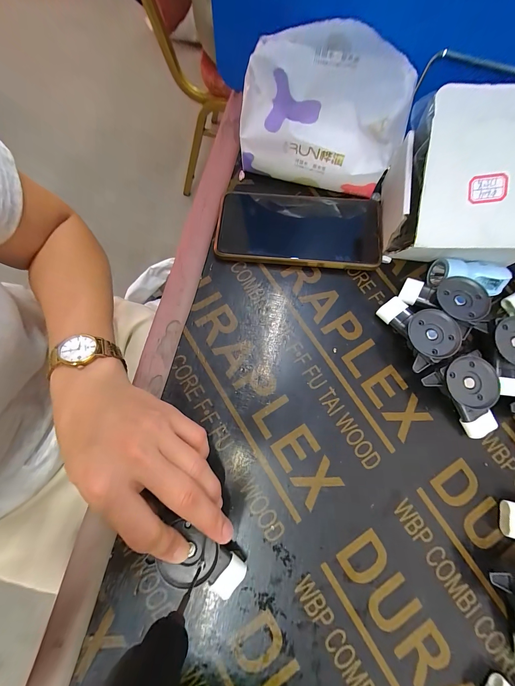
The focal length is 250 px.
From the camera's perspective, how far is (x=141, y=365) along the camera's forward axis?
22.7cm

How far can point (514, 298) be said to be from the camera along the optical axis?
0.800ft

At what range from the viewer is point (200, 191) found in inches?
12.37

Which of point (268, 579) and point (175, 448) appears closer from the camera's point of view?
point (175, 448)

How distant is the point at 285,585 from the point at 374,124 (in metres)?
0.384

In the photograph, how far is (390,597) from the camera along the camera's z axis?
0.633ft

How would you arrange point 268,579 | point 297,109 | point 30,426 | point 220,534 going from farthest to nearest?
1. point 30,426
2. point 297,109
3. point 268,579
4. point 220,534

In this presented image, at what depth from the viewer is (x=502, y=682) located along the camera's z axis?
0.576 ft

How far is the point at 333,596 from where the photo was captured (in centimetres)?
19.4

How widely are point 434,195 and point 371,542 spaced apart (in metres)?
0.276

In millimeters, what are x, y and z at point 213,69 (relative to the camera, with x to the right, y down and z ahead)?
(-120, -740, 686)

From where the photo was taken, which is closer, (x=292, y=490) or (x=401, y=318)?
(x=292, y=490)

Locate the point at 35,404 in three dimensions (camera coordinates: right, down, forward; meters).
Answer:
(-0.248, 0.069, 0.283)

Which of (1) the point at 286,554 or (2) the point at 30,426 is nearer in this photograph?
(1) the point at 286,554

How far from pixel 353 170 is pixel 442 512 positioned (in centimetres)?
31.4

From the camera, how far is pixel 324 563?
0.650ft

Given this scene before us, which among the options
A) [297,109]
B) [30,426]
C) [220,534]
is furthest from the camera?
[30,426]

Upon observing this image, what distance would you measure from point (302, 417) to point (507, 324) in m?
0.193

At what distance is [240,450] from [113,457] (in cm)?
9.9

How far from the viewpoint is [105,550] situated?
196 millimetres

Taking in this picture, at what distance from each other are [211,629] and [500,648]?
21.2 cm

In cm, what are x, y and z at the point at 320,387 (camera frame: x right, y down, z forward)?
(5.7, 4.0, 23.0)

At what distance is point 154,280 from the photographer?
0.584 m
